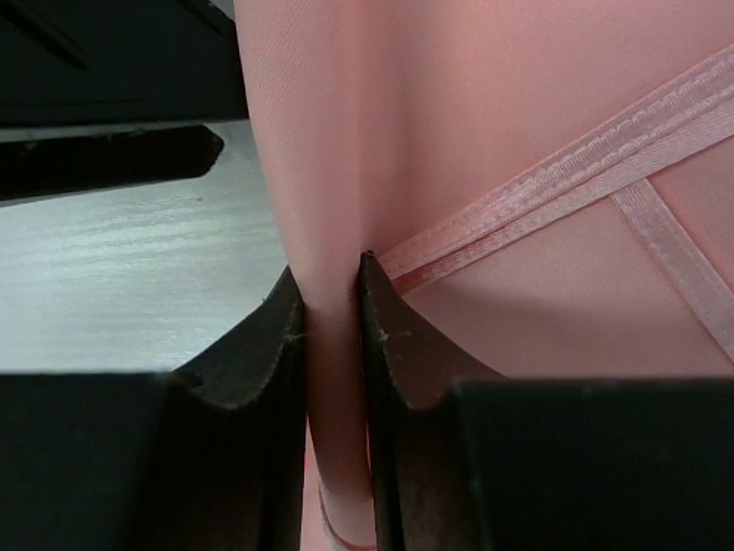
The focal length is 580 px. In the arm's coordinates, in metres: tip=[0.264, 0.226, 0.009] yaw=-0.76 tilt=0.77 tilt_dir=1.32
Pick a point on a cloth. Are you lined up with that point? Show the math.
Cloth: at (333, 269)
Going straight down, the gripper lands at: (342, 273)
Offset right in the picture ≈ 0.007 m
Offset up in the picture ≈ 0.010 m
Picture right, in the arm's axes = (cos(yaw), sin(yaw)) = (cos(-0.76), sin(-0.76)) = (0.725, -0.689)
Picture up, in the arm's axes = (-sin(yaw), cos(yaw)) = (0.689, 0.725)
Move = offset right × picture right + offset up × picture up = 0.007 × (0.725, -0.689) + 0.010 × (0.689, 0.725) = (0.012, 0.002) m
Goal = tip + move = (0.264, 0.226) + (0.012, 0.002) = (0.276, 0.228) m
Length of the move = √(0.012² + 0.002²) = 0.012 m
Lined up (within 0.02 m)? 0.012 < 0.02, so yes
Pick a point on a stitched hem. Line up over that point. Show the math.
Stitched hem: at (613, 161)
Going straight down, the gripper lands at: (342, 273)
Offset right in the picture ≈ 0.062 m
Offset up in the picture ≈ 0.034 m
Picture right, in the arm's axes = (cos(yaw), sin(yaw)) = (cos(-0.76), sin(-0.76)) = (0.725, -0.689)
Picture up, in the arm's axes = (-sin(yaw), cos(yaw)) = (0.689, 0.725)
Move = offset right × picture right + offset up × picture up = 0.062 × (0.725, -0.689) + 0.034 × (0.689, 0.725) = (0.068, -0.018) m
Goal = tip + move = (0.264, 0.226) + (0.068, -0.018) = (0.332, 0.208) m
Length of the move = √(0.068² + (-0.018)²) = 0.070 m
Lined up to begin with (within 0.02 m)? 0.070 ≥ 0.02, so no
